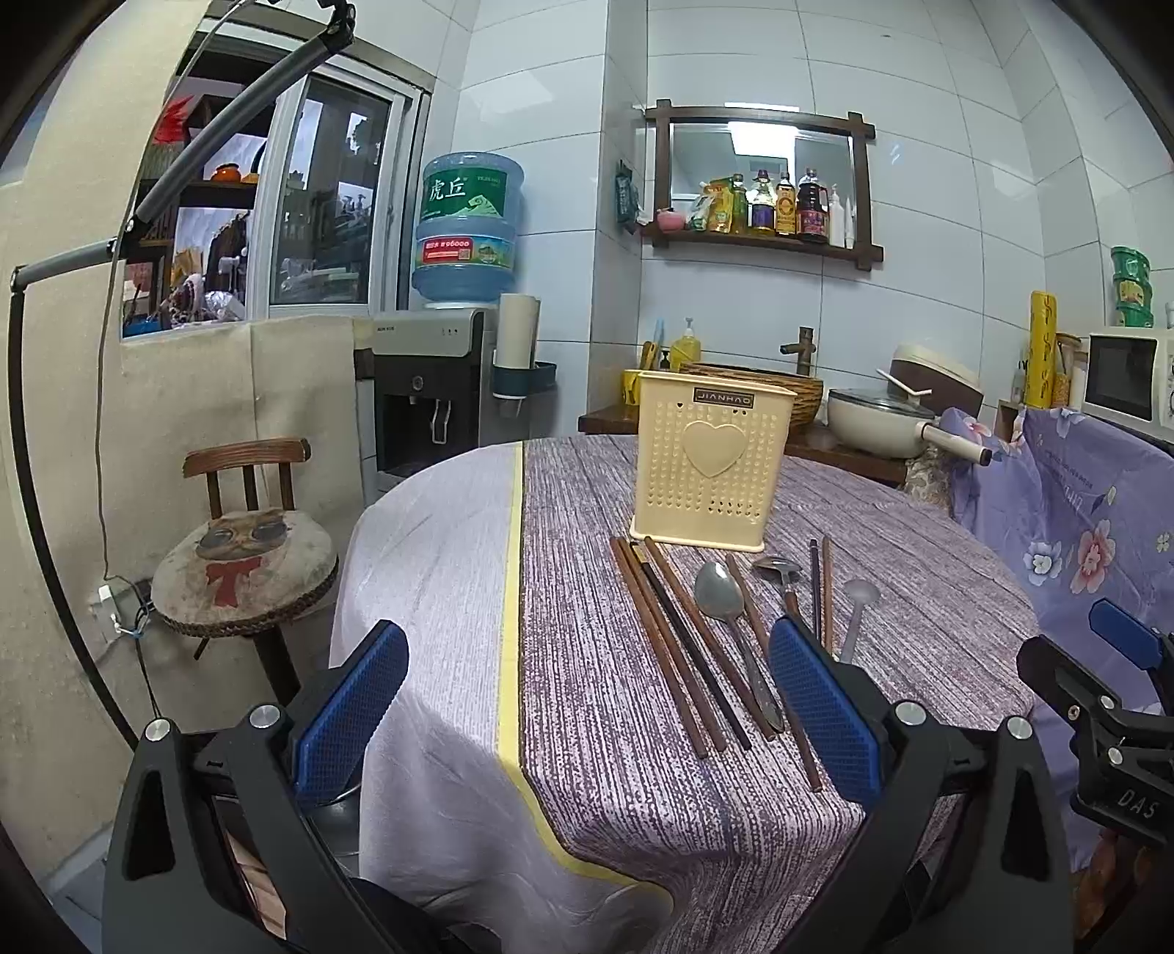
Input: Can you estimate how wide the cream perforated utensil holder actually is? A rough figure will do.
Output: Approximately 13 centimetres.
Input: Which sits further from the lens, the round cushion or the metal spoon at <715, 591>?
Output: The round cushion.
Input: Range to the cream perforated utensil holder? A rough figure will do.
Output: Approximately 38 centimetres.
